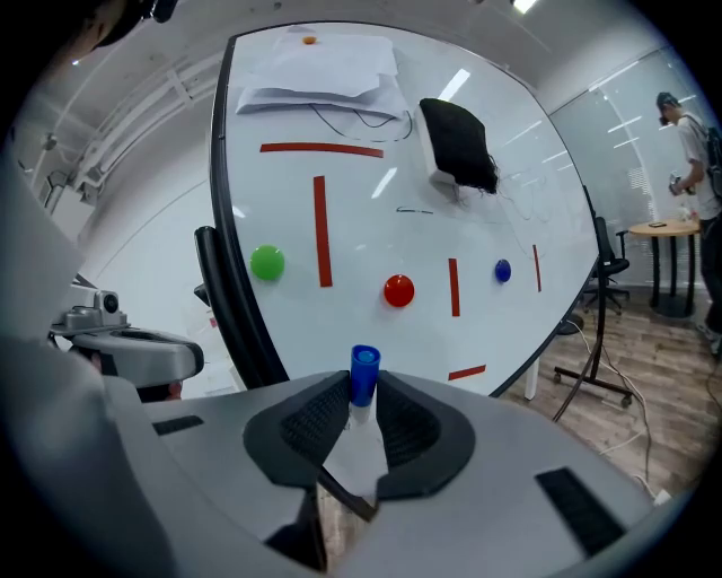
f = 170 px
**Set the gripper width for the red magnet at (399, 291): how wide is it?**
Roughly 3.1 centimeters

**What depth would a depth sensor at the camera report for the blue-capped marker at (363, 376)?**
Roughly 10.0 centimeters

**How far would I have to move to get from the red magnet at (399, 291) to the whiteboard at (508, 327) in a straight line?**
Roughly 18.6 centimeters

